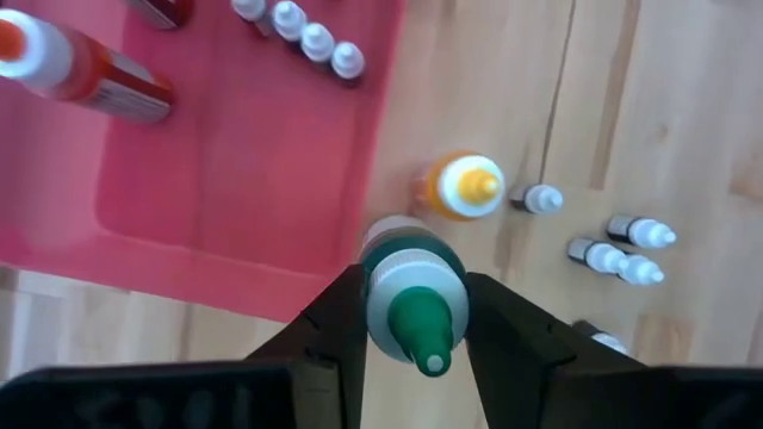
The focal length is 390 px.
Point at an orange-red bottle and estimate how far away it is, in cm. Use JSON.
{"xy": [72, 66], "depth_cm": 16.8}
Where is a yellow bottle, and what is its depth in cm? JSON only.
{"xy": [464, 188], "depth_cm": 16.2}
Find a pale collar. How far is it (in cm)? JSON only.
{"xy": [388, 280], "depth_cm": 9.6}
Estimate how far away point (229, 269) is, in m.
0.258
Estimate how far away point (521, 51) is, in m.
0.255
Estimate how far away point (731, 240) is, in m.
0.269
